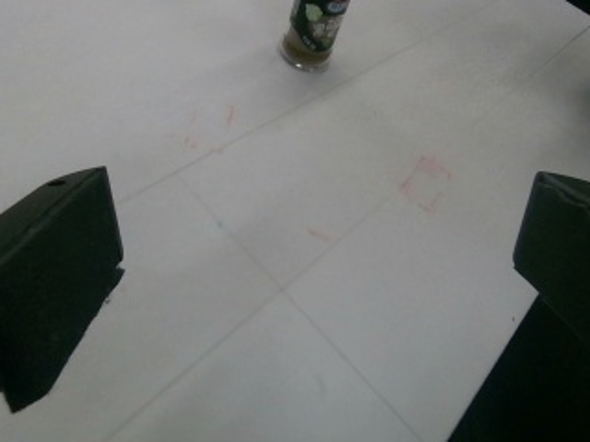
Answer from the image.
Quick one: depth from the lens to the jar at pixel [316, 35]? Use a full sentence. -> The depth of the jar at pixel [316, 35] is 28.5 centimeters.
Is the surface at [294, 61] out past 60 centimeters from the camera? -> No
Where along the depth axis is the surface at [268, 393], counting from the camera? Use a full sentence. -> Seen from the camera, the surface at [268, 393] lies at a depth of 18.3 centimeters.
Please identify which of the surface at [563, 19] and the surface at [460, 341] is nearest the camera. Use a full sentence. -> Between the surface at [563, 19] and the surface at [460, 341], the one more in the foreground is the surface at [460, 341].
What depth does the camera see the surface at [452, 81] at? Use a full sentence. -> Seen from the camera, the surface at [452, 81] lies at a depth of 35.3 centimeters.
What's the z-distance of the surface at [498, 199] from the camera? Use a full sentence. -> The surface at [498, 199] appears at a camera distance of 29.0 centimeters.
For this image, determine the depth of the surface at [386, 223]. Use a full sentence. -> Measured from the camera, the surface at [386, 223] is 25.2 centimeters away.
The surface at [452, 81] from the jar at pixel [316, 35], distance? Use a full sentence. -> Measured point to point, the surface at [452, 81] and the jar at pixel [316, 35] are 14.2 centimeters apart.
